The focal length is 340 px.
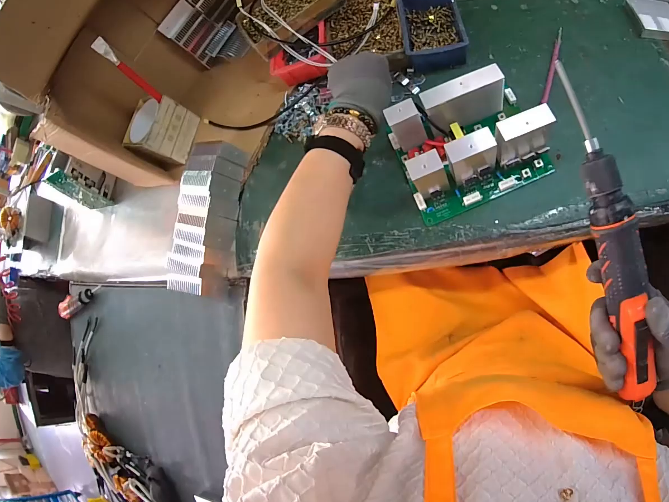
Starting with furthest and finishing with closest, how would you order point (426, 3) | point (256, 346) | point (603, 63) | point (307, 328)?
point (426, 3)
point (603, 63)
point (307, 328)
point (256, 346)

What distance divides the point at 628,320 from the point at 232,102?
69.0 cm

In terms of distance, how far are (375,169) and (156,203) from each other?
0.529 meters

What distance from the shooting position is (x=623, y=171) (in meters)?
0.331

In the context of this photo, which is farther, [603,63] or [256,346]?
[603,63]

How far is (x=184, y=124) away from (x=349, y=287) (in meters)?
0.549

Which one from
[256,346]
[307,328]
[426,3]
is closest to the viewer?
[256,346]

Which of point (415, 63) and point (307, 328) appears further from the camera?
point (415, 63)

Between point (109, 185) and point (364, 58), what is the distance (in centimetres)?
72.1

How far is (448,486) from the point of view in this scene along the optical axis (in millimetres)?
178

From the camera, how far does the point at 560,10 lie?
37.5cm

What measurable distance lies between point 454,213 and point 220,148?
0.367 m

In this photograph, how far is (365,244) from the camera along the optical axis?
0.465 m

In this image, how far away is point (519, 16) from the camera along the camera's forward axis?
15.95 inches

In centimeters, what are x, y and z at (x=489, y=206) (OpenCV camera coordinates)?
(19.9, -5.5, 40.9)

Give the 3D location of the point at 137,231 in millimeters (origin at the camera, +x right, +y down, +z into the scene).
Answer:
(-471, -30, 716)

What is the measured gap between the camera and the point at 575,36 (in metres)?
0.365

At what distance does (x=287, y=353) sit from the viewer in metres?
0.251

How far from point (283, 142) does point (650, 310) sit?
543mm

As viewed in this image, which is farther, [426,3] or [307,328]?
[426,3]

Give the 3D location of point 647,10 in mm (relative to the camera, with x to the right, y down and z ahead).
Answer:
(514, -395, 279)

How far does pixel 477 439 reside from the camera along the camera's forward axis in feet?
0.687

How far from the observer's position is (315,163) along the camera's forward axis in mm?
362
